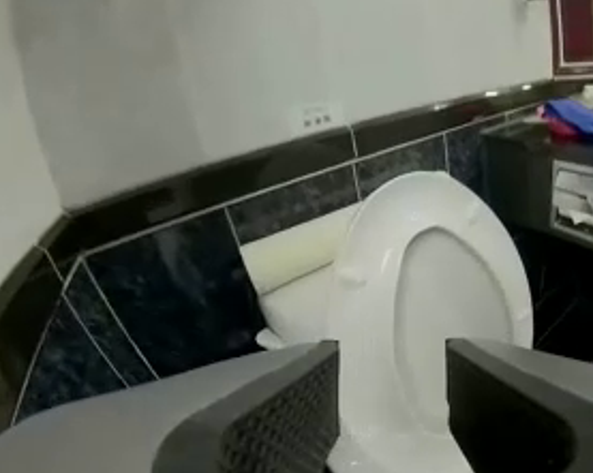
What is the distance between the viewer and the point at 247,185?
52.3cm

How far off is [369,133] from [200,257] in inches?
14.19

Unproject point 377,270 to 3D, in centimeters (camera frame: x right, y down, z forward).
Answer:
(9.1, 4.1, 36.3)

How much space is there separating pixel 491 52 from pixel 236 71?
1.921ft

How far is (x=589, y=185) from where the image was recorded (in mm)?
441

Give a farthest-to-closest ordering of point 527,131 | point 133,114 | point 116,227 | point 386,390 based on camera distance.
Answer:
1. point 527,131
2. point 116,227
3. point 133,114
4. point 386,390

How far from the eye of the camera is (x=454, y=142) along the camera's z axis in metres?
0.632

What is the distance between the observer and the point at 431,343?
448 millimetres

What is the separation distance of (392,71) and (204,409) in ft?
1.966

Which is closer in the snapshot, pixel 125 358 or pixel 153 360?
pixel 125 358

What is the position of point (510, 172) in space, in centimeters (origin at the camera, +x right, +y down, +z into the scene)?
(48.3, -13.9, 61.7)

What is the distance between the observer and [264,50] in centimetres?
45.2

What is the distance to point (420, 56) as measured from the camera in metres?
0.533

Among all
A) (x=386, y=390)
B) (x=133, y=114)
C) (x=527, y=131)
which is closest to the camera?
(x=386, y=390)

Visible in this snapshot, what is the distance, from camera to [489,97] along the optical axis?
0.619 meters

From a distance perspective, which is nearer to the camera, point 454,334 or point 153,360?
point 454,334

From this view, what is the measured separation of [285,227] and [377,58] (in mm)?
346

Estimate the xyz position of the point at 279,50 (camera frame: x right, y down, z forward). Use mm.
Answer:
(-39, -283, 458)

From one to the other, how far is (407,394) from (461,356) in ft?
1.167

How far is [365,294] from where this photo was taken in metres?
0.364

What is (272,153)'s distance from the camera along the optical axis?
515 millimetres

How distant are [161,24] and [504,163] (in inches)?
28.55

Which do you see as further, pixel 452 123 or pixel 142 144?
pixel 452 123
